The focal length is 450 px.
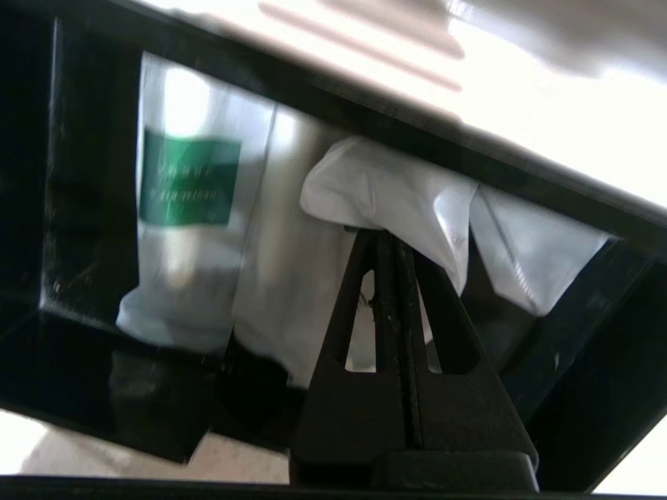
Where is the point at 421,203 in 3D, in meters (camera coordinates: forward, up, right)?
(0.107, 0.011, 0.021)

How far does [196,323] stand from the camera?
161 millimetres

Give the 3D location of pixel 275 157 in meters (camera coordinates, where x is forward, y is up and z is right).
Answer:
(0.132, 0.027, -0.017)

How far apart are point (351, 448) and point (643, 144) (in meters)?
0.074

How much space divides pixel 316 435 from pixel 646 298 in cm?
12.1

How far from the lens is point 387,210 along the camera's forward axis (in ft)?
0.364

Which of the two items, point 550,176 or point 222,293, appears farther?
point 222,293

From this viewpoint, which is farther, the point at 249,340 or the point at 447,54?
the point at 249,340

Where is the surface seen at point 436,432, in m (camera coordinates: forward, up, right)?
(0.071, -0.029, 0.016)

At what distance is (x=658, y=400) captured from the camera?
122 mm

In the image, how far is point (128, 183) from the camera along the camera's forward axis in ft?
0.497

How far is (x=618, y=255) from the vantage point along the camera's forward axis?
0.141 metres

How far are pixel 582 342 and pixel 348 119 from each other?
12.6cm

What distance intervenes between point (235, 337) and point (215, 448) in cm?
7.8

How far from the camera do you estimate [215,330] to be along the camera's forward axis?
16.4cm

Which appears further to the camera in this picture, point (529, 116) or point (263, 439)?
point (263, 439)

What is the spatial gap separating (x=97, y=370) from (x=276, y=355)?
0.062 m

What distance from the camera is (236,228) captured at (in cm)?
14.4

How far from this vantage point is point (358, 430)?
0.238 feet

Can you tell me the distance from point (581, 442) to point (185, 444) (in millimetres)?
130

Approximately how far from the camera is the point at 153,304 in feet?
0.511
